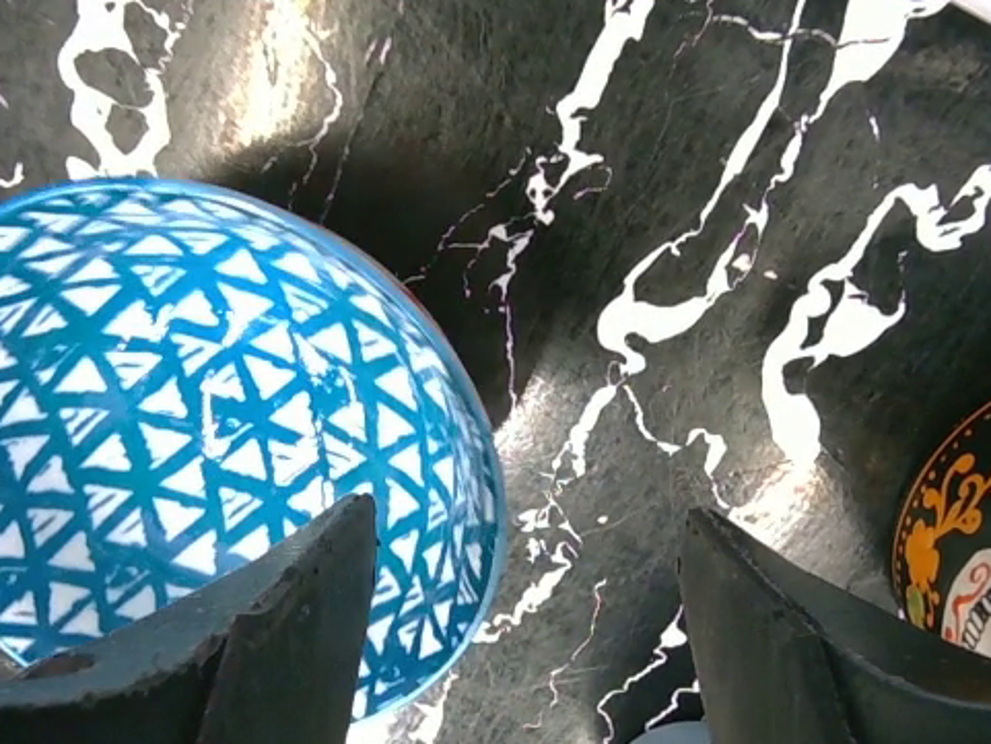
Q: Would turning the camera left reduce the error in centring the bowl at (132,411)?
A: yes
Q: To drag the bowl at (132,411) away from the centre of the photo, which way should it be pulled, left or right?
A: left
